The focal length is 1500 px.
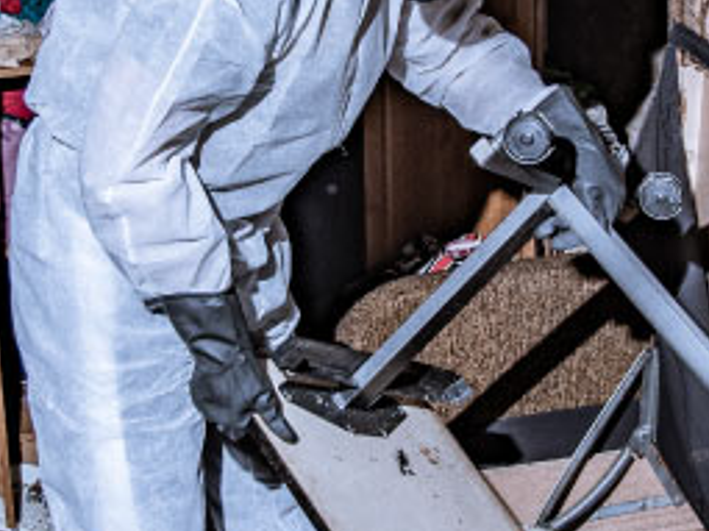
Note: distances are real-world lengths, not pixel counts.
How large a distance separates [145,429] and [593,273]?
1175mm

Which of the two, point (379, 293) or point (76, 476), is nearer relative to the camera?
point (76, 476)

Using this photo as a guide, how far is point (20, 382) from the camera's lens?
12.4 feet

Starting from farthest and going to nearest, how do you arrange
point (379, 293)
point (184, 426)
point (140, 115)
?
1. point (379, 293)
2. point (184, 426)
3. point (140, 115)

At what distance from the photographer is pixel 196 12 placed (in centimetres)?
199

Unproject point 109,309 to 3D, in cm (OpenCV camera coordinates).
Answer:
(-36, 7, 225)

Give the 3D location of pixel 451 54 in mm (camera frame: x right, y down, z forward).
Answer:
(162, -351, 2484)

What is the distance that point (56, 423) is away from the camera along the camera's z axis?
2333mm

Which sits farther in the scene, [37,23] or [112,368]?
[37,23]

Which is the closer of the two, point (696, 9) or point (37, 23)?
point (696, 9)

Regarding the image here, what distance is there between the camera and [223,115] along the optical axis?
2.13 m

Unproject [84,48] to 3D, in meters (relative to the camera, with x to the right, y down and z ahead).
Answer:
(-0.39, -0.31, 2.19)

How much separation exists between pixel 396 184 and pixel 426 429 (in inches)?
45.2

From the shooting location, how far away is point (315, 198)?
124 inches

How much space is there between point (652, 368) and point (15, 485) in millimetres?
1557

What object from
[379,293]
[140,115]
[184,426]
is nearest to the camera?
[140,115]

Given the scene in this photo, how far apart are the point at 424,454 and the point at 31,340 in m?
0.63

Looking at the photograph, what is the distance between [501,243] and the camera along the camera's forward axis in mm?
1986

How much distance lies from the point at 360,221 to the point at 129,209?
132 cm

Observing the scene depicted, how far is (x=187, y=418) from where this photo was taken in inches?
92.3

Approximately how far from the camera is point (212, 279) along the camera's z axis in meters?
2.08

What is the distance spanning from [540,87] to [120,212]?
80 centimetres

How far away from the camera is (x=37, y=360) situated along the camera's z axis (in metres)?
2.36
